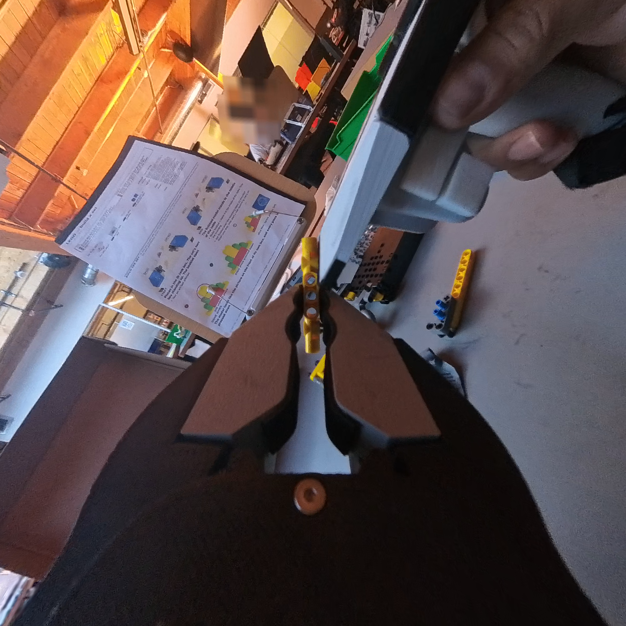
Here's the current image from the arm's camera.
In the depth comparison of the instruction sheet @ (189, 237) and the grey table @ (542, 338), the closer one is the grey table.
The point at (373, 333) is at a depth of 97 mm.
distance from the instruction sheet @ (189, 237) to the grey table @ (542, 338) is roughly 516 mm
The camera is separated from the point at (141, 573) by 41 mm.
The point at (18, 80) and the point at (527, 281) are 5265 mm apart.
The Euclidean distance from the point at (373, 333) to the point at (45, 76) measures 5211 mm.
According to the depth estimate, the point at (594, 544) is 108 mm from the camera.
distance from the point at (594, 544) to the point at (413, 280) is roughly 208 mm
